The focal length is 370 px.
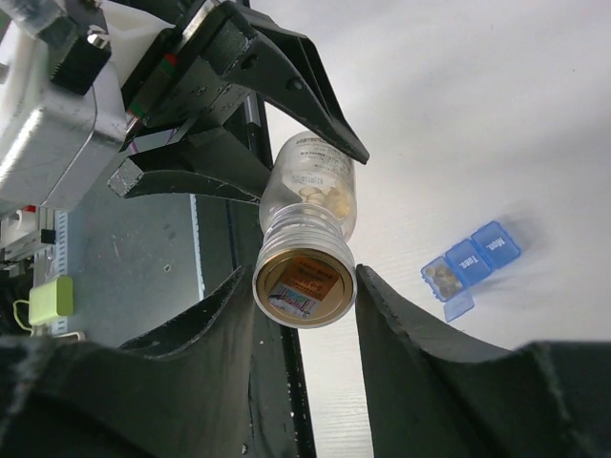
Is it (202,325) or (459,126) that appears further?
(459,126)

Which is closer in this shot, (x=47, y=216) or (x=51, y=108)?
(x=51, y=108)

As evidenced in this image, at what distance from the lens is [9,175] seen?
102 millimetres

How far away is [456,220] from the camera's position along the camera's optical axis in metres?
0.38

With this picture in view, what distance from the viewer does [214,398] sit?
0.07 metres

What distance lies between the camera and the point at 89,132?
103mm

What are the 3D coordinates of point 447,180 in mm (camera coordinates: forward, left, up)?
(387, -143, 53)

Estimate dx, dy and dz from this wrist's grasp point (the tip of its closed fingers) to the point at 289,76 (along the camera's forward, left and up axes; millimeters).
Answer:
(16, 8, 86)

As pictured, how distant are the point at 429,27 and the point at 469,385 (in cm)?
46.8

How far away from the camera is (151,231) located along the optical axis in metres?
0.60

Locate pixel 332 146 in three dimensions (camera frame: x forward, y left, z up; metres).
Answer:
(0.214, -0.013, 0.049)

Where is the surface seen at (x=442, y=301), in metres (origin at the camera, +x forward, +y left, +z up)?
(0.355, -0.126, -0.066)

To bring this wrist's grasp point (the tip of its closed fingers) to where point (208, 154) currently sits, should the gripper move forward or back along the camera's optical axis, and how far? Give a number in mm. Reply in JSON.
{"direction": "forward", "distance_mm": 61}

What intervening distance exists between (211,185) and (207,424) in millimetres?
150

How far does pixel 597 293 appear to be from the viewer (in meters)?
0.31

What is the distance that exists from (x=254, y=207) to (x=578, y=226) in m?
0.36

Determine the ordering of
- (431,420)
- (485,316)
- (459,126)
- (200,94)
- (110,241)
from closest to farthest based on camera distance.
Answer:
(431,420) < (200,94) < (485,316) < (459,126) < (110,241)

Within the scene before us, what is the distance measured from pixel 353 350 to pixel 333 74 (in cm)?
33.9

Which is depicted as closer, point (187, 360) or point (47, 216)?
point (187, 360)

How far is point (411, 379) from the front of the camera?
6.4 centimetres

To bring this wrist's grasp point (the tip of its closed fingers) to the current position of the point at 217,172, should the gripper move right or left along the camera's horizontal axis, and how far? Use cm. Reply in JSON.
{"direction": "left", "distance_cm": 4.9}

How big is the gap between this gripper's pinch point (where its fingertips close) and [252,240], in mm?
356

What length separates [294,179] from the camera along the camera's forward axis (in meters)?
0.19

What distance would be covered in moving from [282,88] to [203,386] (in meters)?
0.14

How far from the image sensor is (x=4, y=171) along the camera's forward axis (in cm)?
10.1

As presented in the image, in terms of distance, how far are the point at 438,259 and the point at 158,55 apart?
301 millimetres

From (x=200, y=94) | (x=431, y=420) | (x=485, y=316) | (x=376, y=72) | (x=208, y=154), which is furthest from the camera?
(x=376, y=72)
